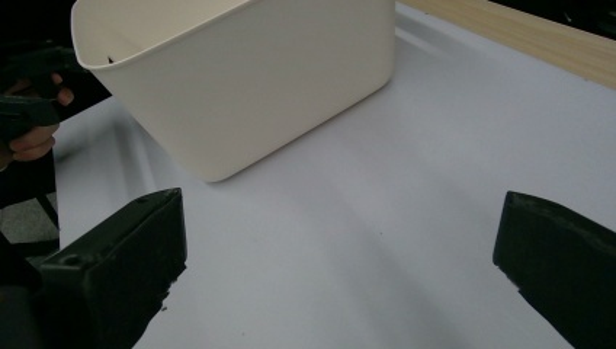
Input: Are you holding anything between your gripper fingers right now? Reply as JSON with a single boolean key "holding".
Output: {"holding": false}
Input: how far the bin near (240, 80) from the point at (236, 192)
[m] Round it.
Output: 0.11 meters.
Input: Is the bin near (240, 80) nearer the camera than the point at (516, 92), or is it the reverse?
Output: The bin near (240, 80).
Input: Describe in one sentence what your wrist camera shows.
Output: A cream-coloured plastic bin sits on a white tabletop beyond my two open dark gripper fingers, with part of a person's hand and some dark equipment at the left edge.
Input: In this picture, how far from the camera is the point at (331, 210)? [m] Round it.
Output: 0.27 meters.
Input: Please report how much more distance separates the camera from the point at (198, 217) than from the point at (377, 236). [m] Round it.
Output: 0.05 meters.
